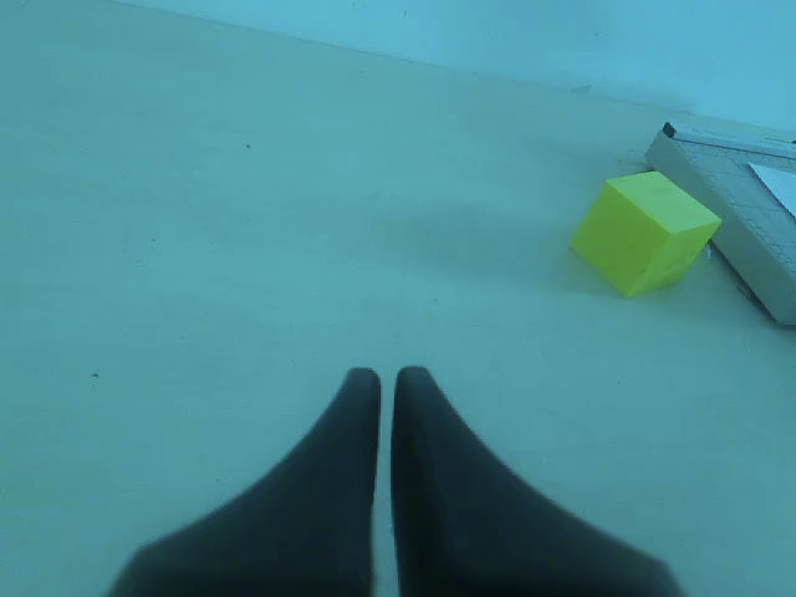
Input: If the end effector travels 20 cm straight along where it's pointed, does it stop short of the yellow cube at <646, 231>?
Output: yes
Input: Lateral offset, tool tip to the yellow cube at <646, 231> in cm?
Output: 16.2 cm to the right
